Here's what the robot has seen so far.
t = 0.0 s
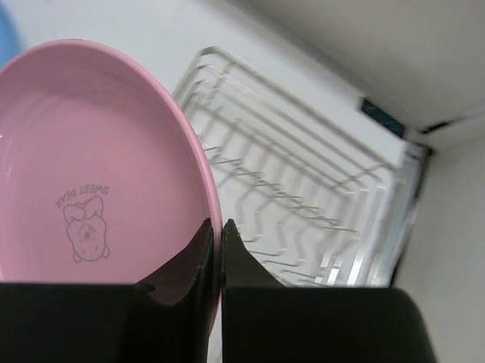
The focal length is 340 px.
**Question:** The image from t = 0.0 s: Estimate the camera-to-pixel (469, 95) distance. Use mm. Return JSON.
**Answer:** {"answer_mm": 540}

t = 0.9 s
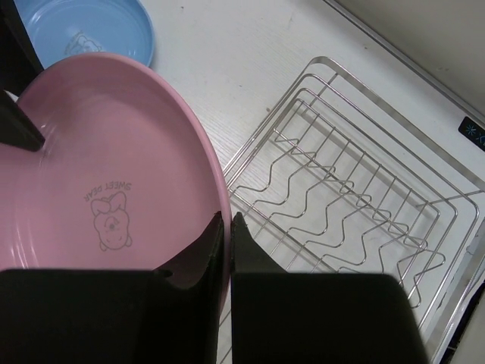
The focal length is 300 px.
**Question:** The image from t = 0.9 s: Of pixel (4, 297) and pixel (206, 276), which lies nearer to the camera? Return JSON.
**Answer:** {"answer": "pixel (4, 297)"}

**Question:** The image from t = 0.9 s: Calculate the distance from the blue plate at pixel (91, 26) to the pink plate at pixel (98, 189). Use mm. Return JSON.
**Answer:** {"answer_mm": 351}

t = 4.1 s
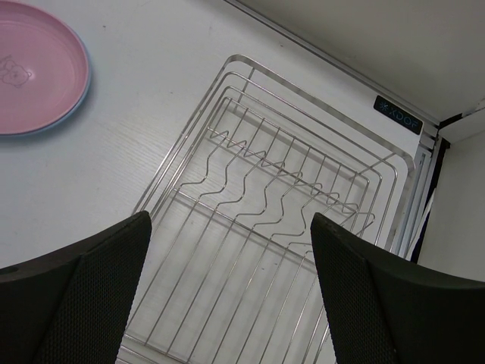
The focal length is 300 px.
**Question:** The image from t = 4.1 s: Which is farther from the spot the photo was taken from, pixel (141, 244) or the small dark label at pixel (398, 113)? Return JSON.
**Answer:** {"answer": "small dark label at pixel (398, 113)"}

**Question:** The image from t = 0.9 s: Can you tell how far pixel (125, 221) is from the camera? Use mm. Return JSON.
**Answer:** {"answer_mm": 187}

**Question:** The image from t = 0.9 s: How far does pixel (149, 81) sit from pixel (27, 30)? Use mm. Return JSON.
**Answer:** {"answer_mm": 395}

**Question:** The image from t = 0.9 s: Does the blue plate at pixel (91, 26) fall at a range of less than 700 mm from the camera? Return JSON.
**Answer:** {"answer": true}

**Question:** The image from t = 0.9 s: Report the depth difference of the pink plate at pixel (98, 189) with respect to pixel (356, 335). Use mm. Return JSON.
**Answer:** {"answer_mm": 164}

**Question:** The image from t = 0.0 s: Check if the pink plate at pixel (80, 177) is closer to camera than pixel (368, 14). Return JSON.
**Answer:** {"answer": true}

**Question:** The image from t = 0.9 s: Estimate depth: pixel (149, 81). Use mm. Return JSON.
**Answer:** {"answer_mm": 155}

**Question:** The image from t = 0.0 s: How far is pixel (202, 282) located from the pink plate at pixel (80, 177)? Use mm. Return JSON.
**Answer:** {"answer_mm": 139}

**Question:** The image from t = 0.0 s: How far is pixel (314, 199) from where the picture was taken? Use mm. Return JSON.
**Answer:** {"answer_mm": 509}

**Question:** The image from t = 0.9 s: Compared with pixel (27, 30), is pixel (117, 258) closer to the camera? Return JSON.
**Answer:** {"answer": true}

